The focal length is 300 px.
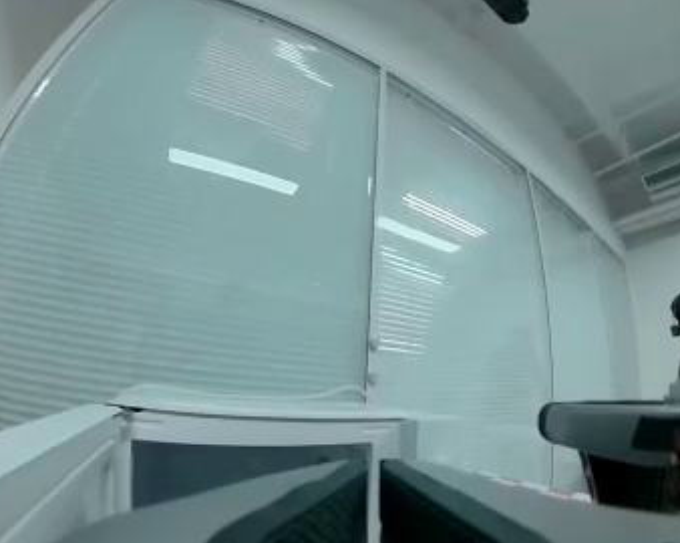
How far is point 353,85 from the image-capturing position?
114.8cm

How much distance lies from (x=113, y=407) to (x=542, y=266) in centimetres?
182.6

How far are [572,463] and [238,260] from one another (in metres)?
1.956

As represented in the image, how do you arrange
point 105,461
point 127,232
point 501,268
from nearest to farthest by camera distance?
point 105,461 < point 127,232 < point 501,268

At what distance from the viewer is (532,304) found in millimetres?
1323

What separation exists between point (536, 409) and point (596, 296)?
132.8cm

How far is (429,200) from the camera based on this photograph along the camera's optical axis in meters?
1.155

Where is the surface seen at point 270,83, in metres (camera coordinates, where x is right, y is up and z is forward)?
(-0.238, 0.635, 0.965)

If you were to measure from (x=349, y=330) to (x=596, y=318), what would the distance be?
2.058m

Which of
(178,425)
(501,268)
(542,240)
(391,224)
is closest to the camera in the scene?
(178,425)

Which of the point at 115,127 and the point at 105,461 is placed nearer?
the point at 105,461

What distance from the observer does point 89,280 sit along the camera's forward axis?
586 mm

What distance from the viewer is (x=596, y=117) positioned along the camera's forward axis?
2.149 m

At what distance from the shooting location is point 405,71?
136.3 cm

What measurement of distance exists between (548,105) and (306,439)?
10.781 ft

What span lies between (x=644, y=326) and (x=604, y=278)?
1.113 metres

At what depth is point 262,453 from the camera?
0.509 m

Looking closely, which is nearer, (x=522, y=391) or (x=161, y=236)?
(x=161, y=236)

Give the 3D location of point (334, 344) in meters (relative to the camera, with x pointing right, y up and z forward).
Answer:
(-0.015, -0.197, 0.802)

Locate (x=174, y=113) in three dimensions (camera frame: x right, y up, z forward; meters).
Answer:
(-0.466, 0.452, 0.785)

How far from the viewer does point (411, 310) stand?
0.952m

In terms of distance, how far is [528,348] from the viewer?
122.0 centimetres

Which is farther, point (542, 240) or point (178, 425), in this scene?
point (542, 240)
